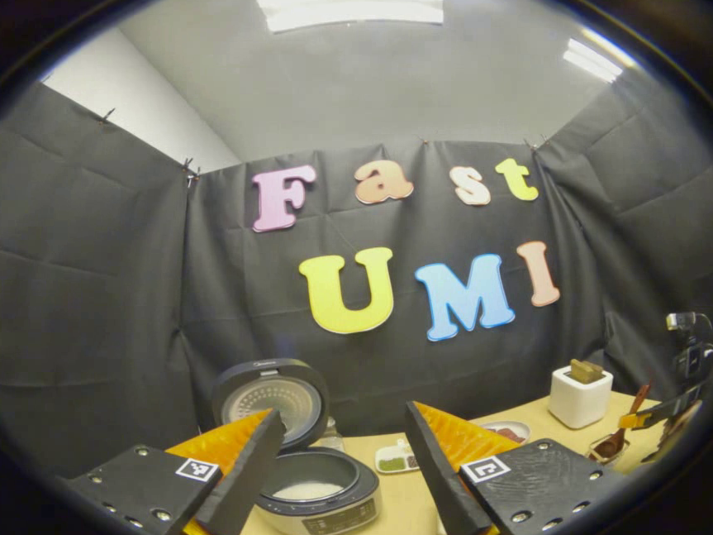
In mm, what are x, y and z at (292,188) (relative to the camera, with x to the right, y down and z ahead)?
(-307, -438, 1212)

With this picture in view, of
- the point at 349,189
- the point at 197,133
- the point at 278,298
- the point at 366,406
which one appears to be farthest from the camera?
the point at 197,133

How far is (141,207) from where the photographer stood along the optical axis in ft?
2.805

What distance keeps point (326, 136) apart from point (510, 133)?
2.323 metres

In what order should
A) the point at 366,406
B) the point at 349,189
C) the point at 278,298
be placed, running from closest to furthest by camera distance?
1. the point at 366,406
2. the point at 278,298
3. the point at 349,189

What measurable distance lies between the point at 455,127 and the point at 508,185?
6.956ft

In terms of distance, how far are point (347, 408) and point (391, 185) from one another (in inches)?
43.62

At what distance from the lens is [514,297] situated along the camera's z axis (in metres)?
0.953

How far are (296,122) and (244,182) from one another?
216.6 centimetres

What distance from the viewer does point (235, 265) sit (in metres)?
1.072

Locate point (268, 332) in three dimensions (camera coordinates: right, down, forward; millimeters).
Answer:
(-346, 291, 965)

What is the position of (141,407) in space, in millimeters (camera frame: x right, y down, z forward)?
(-746, 553, 560)

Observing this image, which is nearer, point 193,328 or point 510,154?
point 193,328

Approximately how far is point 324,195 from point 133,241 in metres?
0.896

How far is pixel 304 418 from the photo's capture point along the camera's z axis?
1.601 feet

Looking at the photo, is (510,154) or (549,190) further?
(510,154)

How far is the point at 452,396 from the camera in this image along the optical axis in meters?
0.843

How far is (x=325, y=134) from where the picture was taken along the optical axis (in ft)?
9.689

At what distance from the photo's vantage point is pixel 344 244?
108.8 cm

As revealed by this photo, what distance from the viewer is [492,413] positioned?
0.801 metres

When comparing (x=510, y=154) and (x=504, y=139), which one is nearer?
(x=510, y=154)

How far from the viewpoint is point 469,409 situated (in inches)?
32.24

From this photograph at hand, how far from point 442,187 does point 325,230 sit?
2.007ft
